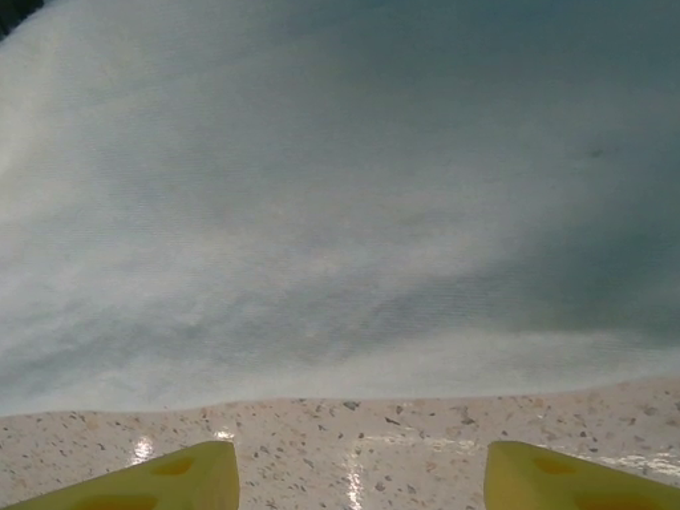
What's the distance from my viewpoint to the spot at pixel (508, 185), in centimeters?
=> That's 10.0 cm.
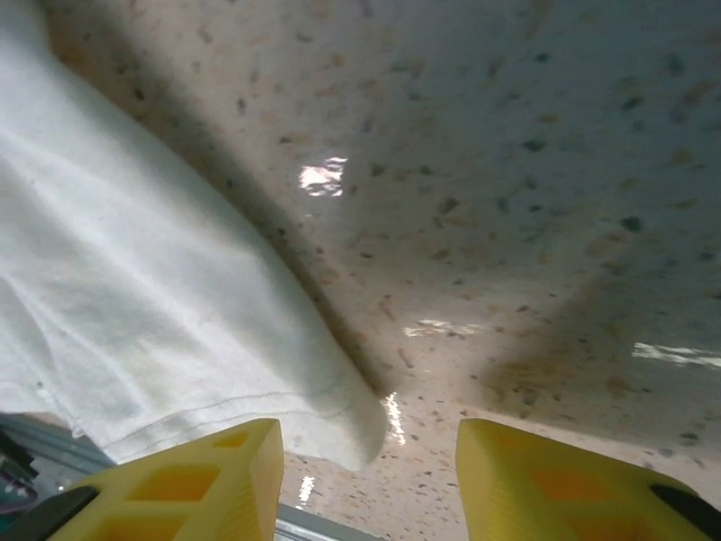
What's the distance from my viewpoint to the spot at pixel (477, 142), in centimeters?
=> That's 6.1 cm.
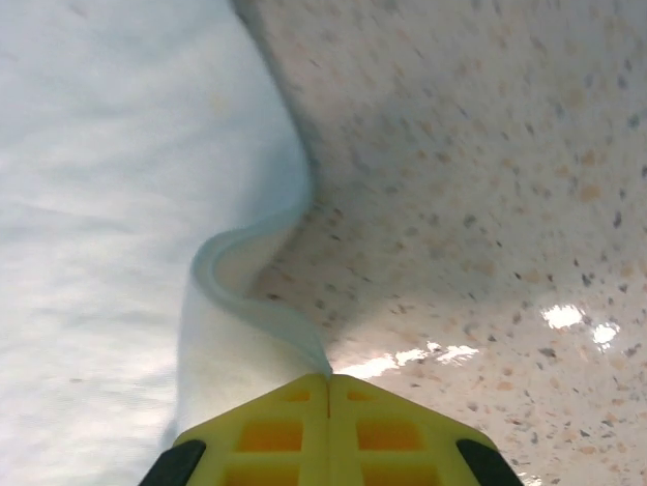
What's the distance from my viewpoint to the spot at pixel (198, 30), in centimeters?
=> That's 10.9 cm.
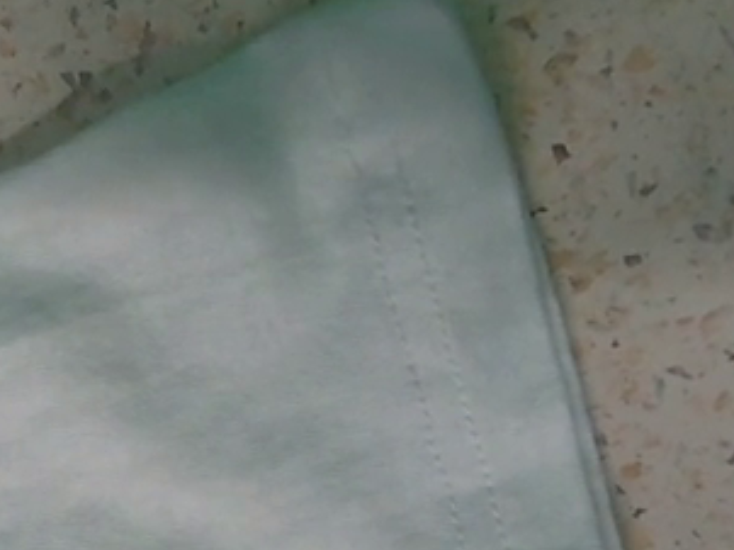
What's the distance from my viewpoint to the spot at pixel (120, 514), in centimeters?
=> That's 14.4 cm.
